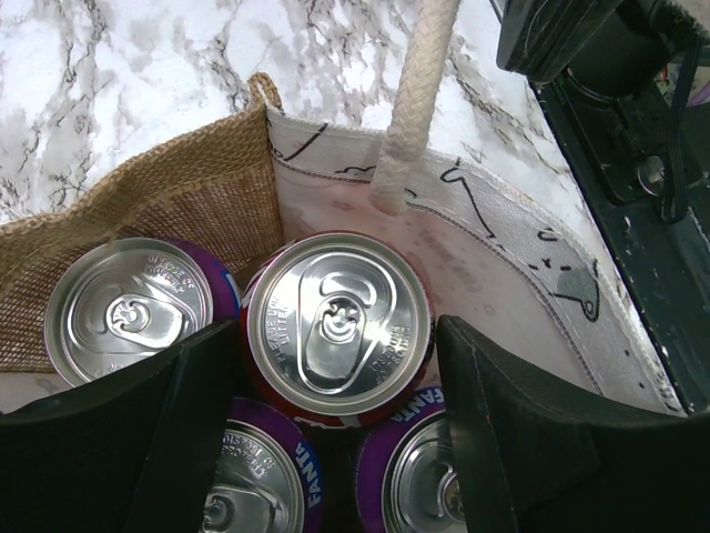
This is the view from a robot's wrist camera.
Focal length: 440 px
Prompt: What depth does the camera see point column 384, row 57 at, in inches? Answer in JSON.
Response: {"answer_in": 12.2}

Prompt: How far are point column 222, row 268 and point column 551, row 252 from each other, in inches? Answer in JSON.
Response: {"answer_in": 4.3}

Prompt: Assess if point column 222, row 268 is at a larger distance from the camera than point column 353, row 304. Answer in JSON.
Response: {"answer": true}

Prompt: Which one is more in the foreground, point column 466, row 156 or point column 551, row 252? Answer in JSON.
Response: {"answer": "point column 551, row 252"}

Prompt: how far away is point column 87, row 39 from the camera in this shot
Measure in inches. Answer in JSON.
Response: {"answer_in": 11.7}

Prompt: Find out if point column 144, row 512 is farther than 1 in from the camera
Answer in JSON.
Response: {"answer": true}

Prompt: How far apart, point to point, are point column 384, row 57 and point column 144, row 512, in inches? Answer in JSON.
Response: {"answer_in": 12.2}

